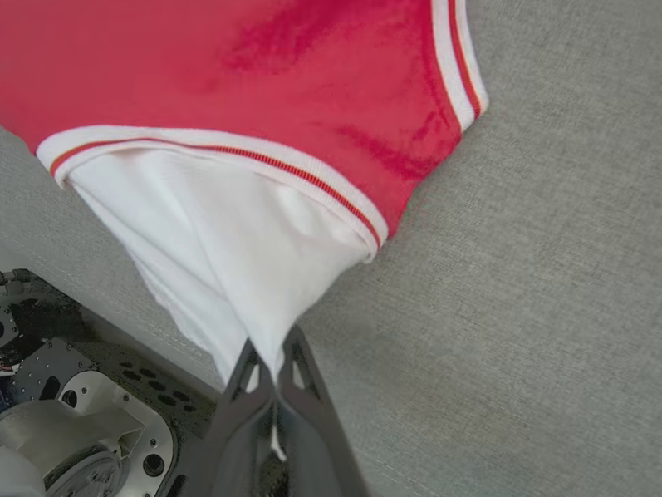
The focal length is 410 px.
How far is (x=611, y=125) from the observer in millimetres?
179

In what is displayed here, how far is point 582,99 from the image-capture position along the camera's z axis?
182 mm

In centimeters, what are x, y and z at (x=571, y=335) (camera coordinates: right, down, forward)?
(9.1, 3.3, 16.9)

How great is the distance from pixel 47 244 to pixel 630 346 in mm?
283

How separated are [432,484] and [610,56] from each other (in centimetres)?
18.7

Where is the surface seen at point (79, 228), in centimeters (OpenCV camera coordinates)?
(-14.2, -1.2, 21.3)

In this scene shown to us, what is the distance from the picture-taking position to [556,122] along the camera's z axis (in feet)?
0.596

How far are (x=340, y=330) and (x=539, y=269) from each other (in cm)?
8.2

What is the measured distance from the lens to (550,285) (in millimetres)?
173

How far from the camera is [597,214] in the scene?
0.174 metres

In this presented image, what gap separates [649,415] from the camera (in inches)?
6.35

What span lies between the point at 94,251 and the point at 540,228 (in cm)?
21.6

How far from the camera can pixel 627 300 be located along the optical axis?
0.551 ft

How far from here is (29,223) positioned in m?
0.220

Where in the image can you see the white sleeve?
[227, 243]
